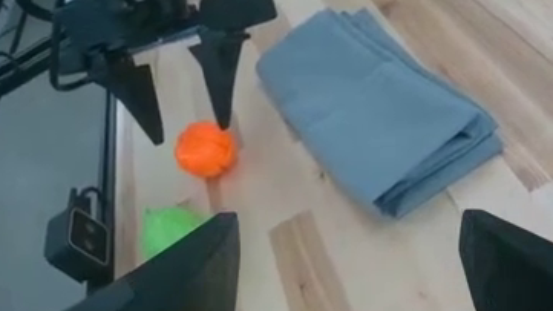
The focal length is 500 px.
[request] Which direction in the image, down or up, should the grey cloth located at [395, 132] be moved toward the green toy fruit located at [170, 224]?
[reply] down
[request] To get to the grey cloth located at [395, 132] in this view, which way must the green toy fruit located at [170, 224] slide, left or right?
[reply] right
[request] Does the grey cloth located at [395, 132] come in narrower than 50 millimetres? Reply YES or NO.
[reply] NO
